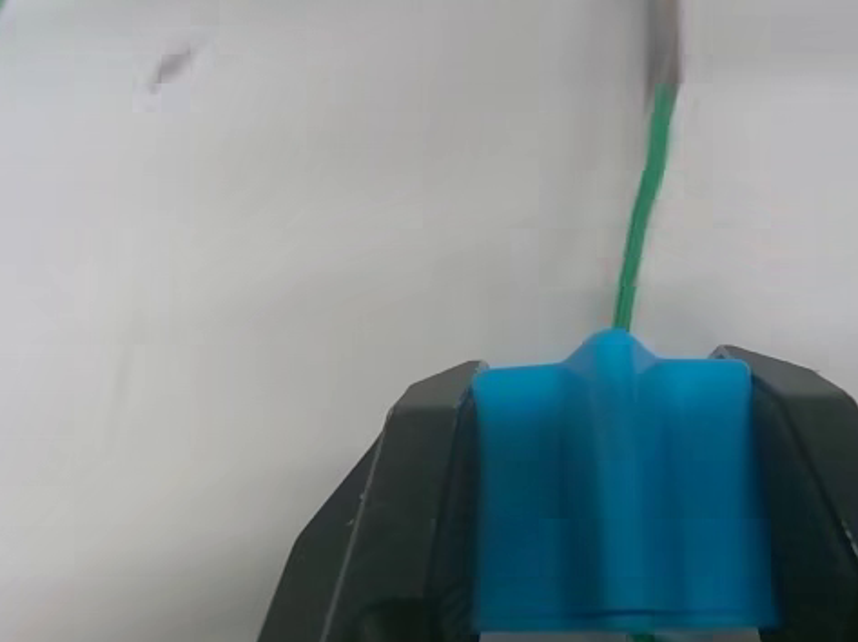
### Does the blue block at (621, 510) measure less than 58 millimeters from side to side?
yes

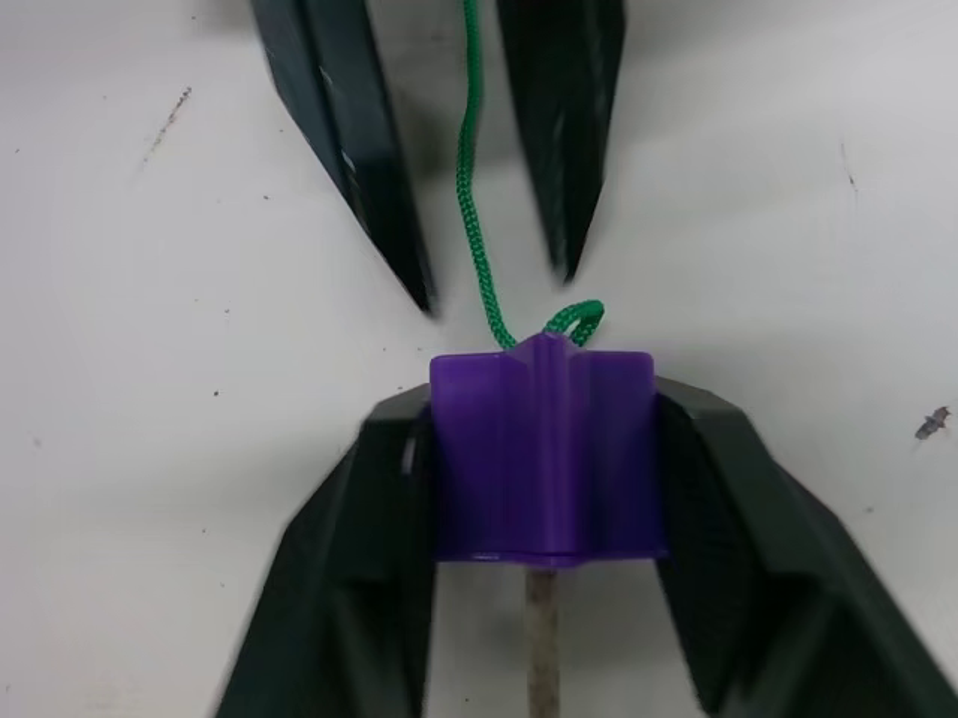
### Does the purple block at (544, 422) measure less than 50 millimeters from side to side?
yes

